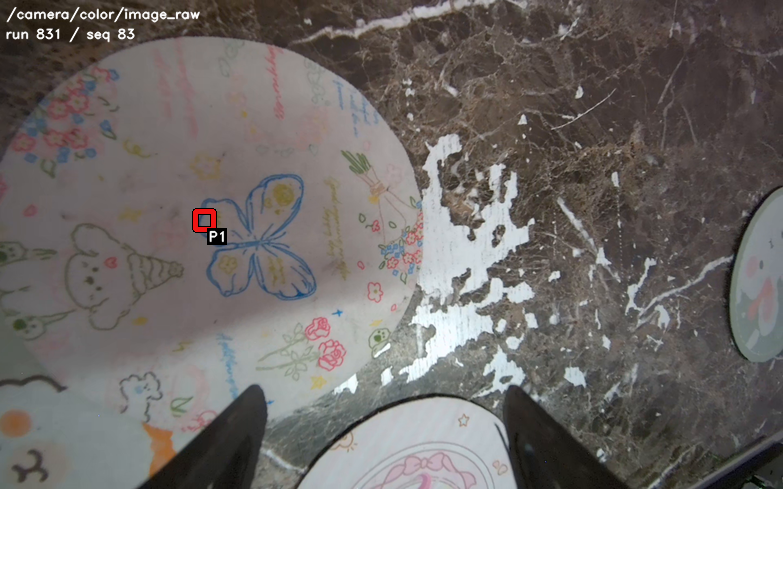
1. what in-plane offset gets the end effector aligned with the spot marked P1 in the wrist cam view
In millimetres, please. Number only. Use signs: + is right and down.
[-82, -40]
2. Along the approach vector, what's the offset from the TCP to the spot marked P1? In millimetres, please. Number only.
53
